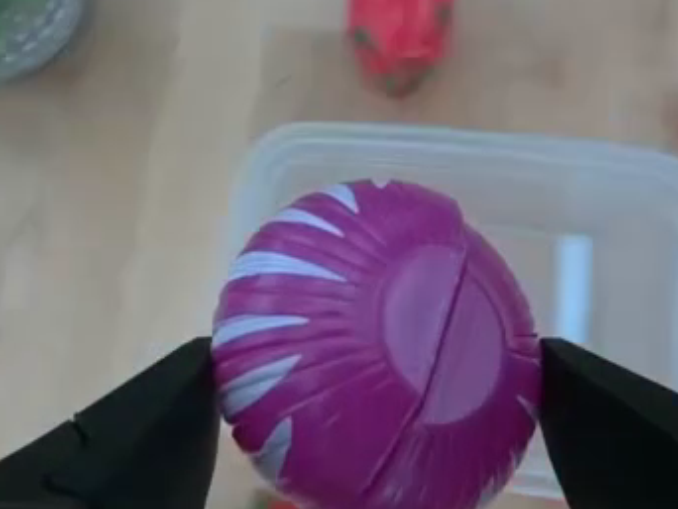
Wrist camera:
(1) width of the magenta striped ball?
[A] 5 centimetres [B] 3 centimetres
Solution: [A]
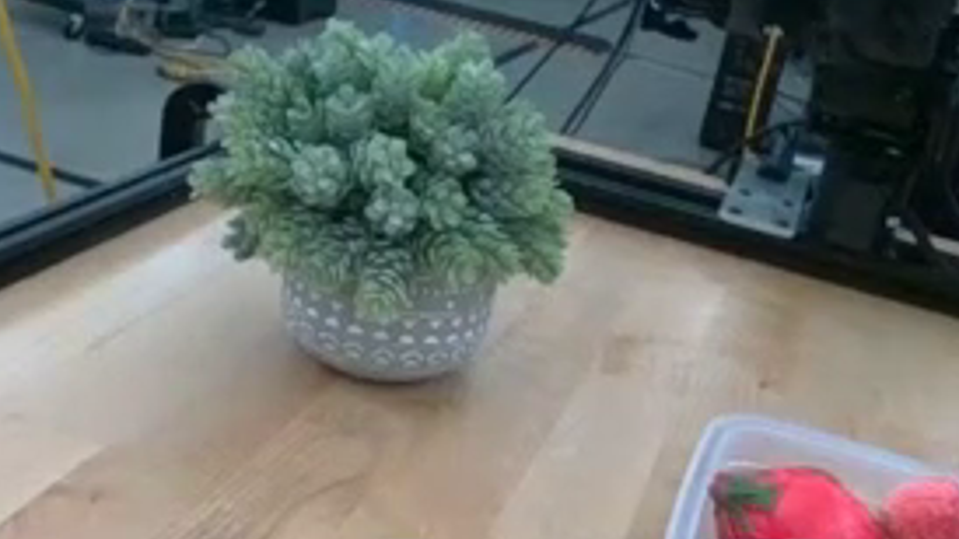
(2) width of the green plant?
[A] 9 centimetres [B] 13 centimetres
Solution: [B]
